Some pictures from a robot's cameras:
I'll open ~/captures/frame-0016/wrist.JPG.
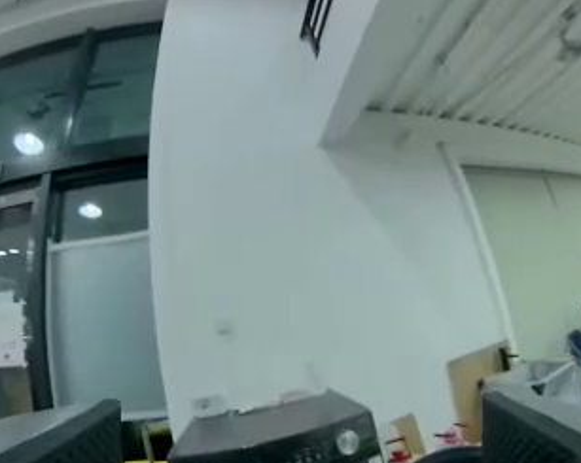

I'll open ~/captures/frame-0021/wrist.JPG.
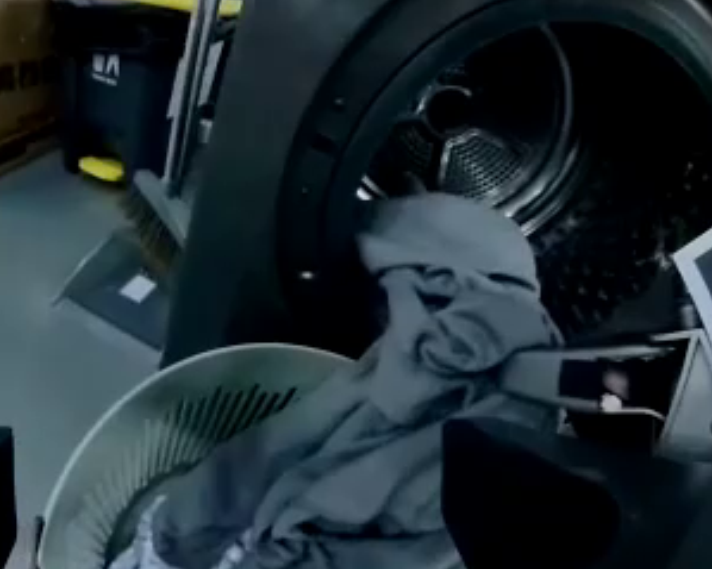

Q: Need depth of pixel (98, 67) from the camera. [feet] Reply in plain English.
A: Pixel (98, 67) has a depth from the camera of 1.9 ft.
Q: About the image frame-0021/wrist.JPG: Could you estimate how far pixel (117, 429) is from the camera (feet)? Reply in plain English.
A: The distance between the lens and pixel (117, 429) is 0.7 ft.
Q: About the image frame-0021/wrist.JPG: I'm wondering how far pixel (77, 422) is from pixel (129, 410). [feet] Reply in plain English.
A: The distance of pixel (129, 410) from pixel (77, 422) is about 1.0 ft.
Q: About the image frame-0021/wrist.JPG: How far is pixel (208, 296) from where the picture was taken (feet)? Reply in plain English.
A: As far as I can tell, pixel (208, 296) is 1.1 ft from the camera.
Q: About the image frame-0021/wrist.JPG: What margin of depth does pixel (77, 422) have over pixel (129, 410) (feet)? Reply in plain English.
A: Pixel (77, 422) is farther from the camera than pixel (129, 410) by 0.6 ft.
